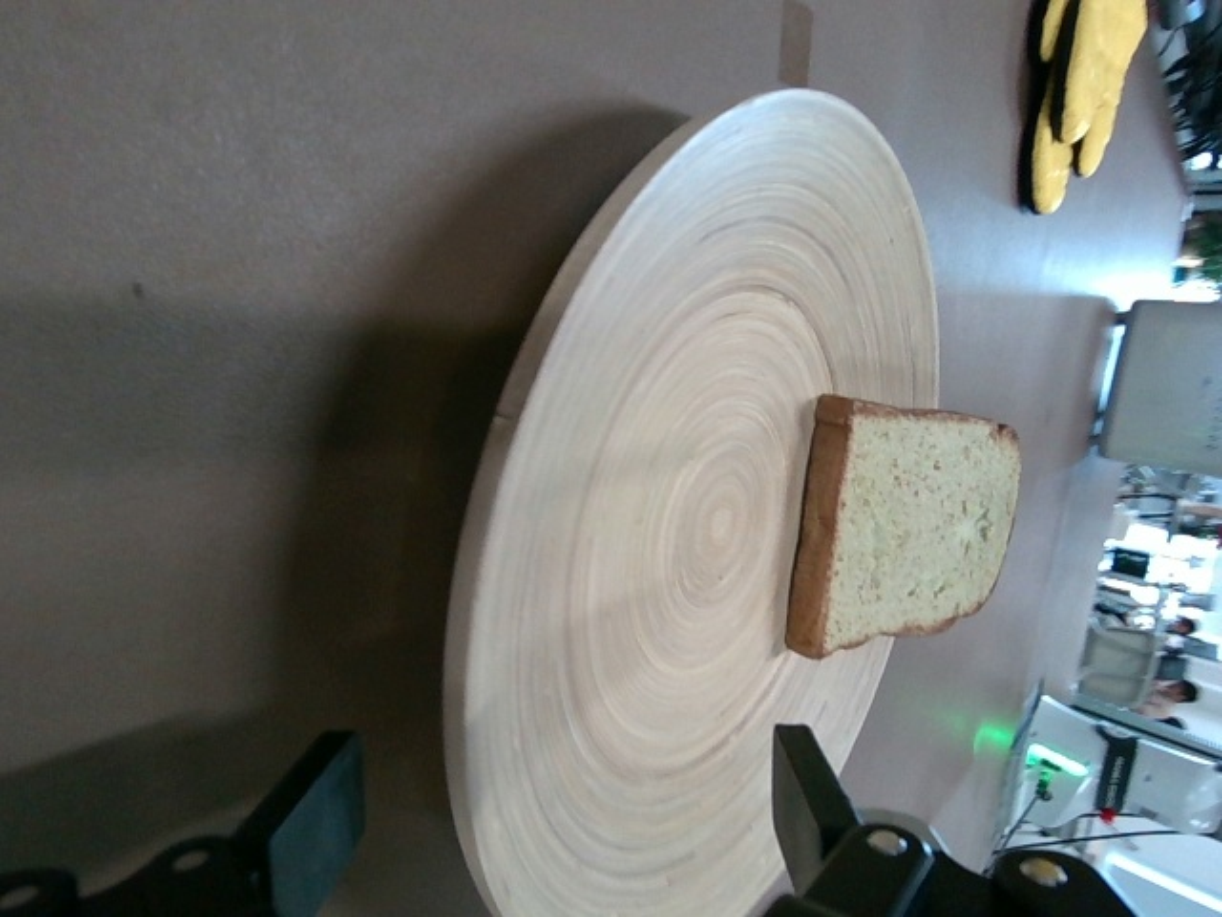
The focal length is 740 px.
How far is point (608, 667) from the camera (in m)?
0.233
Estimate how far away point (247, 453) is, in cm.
15.1
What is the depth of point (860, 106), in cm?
33.5
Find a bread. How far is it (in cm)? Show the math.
Position in the image: (909, 486)
Opposite edges: (891, 633), (922, 410)
Span in the image = √((922 - 891)² + (633 - 410)²) = 225 px
Real span ≈ 10.9 cm
Depth = focal length · real span / span in the image = 740 · 10.9 / 225 = 35.8 cm
